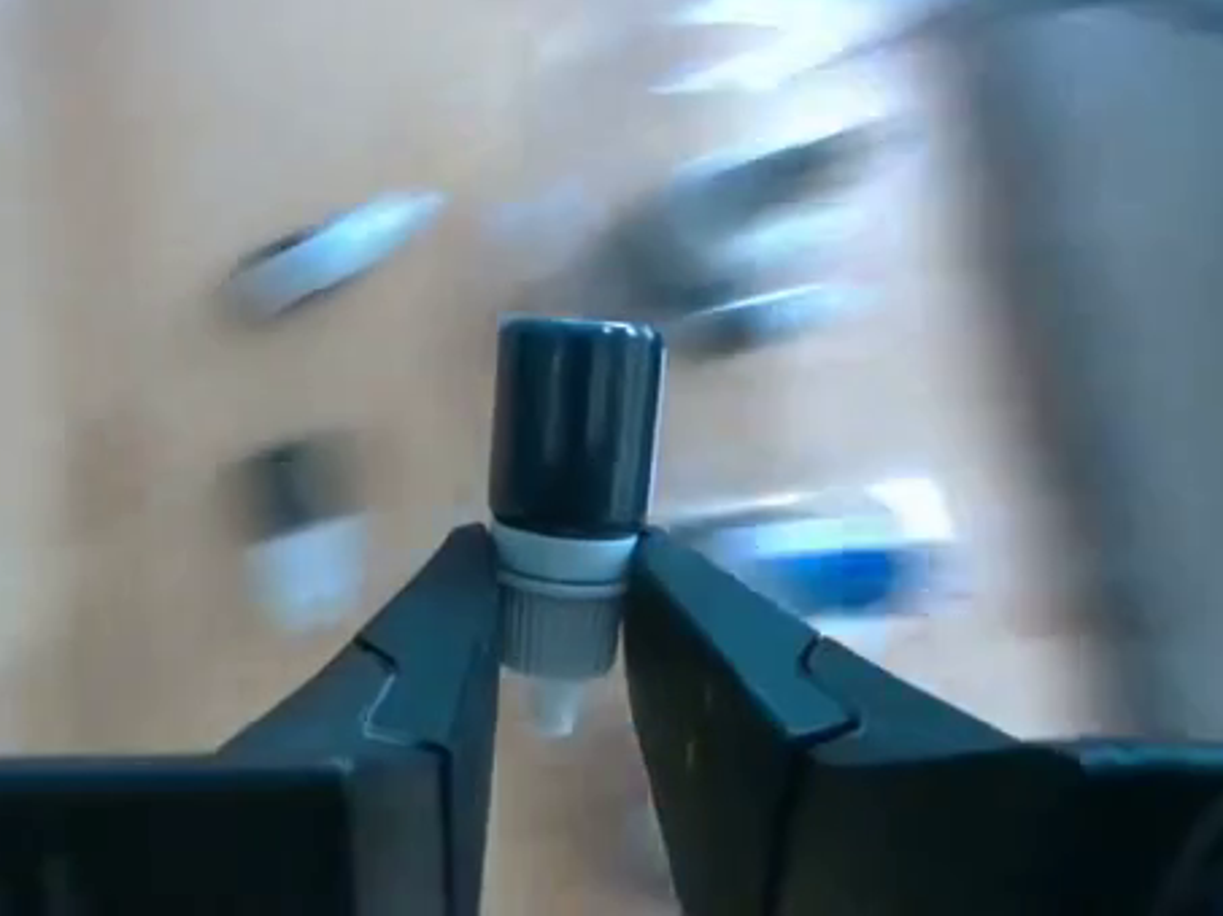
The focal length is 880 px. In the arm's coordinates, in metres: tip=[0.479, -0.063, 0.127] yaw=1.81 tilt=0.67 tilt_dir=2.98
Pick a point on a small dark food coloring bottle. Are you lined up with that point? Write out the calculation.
Small dark food coloring bottle: at (576, 444)
Where the gripper would land, going straight down: (383, 617)
Gap right in the image ≈ -0.007 m, after correcting for the viewing angle (in raw pixels, the point is right of the landing spot)
Gap up in the image ≈ 0.012 m
Image right, in the arm's axes = (cos(yaw), sin(yaw)) = (cos(1.81), sin(1.81)) = (-0.237, 0.972)
Image up, in the arm's axes = (-sin(yaw), cos(yaw)) = (-0.972, -0.237)
Move = gap right × image right + gap up × image up = -0.007 × (-0.237, 0.972) + 0.012 × (-0.972, -0.237) = (-0.010, -0.010) m
Target = tip + move = (0.479, -0.063) + (-0.010, -0.010) = (0.469, -0.073) m
Distance to move = √((-0.010)² + (-0.010)²) = 0.014 m
Lined up (within 0.02 m)? 0.014 < 0.02, so yes
